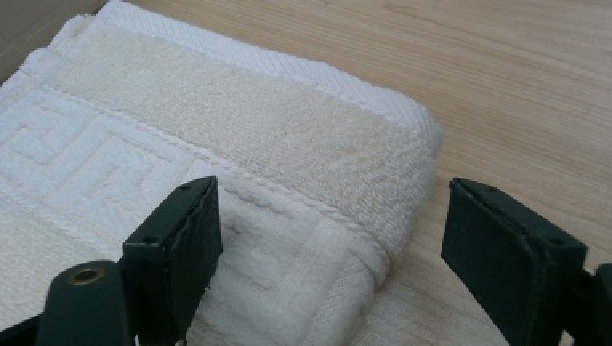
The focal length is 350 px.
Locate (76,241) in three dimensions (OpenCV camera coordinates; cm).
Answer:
(-6.8, 2.0, 10.2)

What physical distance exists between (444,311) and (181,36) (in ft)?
0.479

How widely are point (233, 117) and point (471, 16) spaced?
158 mm

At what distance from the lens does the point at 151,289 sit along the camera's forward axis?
0.061 metres

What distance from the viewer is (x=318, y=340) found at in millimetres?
87

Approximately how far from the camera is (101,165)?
11.5 cm

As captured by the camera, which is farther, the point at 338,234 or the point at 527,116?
the point at 527,116

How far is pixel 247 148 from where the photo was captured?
4.39 inches

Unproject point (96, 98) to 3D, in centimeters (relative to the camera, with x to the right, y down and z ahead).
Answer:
(-7.9, -2.8, 13.1)

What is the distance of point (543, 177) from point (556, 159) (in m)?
0.011

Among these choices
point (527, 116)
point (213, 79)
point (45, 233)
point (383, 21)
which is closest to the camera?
point (45, 233)

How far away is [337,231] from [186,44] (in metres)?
0.100

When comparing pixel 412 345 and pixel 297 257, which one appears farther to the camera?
pixel 412 345

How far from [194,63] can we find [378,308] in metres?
0.114

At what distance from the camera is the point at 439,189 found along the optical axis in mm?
143

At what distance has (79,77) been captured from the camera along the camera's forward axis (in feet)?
0.451

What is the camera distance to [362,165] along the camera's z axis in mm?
105

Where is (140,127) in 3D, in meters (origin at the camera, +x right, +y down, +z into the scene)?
(-0.058, -0.016, 0.122)

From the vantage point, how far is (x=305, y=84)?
0.124 m

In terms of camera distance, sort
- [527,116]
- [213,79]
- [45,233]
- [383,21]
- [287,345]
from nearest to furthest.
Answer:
[287,345] < [45,233] < [213,79] < [527,116] < [383,21]

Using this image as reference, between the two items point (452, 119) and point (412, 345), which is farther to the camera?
point (452, 119)

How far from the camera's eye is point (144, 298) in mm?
61

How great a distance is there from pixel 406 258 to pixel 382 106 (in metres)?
0.057
